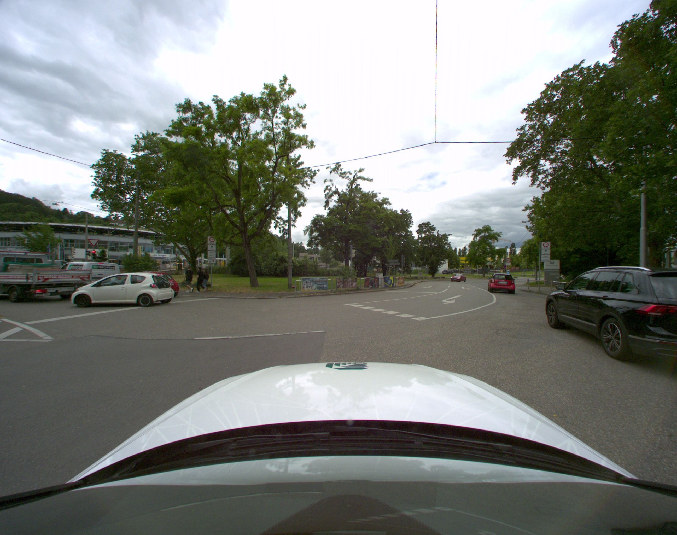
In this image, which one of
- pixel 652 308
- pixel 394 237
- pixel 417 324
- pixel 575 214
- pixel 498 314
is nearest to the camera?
pixel 652 308

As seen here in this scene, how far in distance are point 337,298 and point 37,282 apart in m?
13.7

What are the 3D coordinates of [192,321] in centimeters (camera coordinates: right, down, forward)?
(-446, 162, 747)

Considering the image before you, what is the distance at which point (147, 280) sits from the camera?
10.8m

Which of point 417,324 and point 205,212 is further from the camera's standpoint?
point 205,212

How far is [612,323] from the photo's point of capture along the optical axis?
4.41 meters

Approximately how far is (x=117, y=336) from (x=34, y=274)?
33.6 ft

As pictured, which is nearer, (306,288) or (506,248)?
(306,288)

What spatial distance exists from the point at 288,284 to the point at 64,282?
13.8 meters

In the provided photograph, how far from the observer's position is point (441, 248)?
170 ft

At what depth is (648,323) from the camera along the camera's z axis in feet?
12.2

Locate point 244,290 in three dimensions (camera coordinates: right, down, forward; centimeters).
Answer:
(-725, 174, 1851)

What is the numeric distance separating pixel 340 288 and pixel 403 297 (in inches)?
220

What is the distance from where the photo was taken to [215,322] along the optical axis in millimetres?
7385

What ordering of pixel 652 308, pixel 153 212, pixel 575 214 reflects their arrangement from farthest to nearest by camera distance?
pixel 153 212
pixel 575 214
pixel 652 308

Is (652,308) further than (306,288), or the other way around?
(306,288)

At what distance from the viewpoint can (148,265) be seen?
2571 cm

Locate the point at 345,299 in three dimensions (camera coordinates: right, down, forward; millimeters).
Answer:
(111, 1826, 14061)

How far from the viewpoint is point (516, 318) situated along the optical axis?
7.95 metres

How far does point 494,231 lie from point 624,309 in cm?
6747

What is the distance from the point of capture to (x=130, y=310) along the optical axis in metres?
9.57

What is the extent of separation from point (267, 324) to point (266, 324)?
53mm

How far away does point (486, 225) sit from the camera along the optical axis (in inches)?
2472
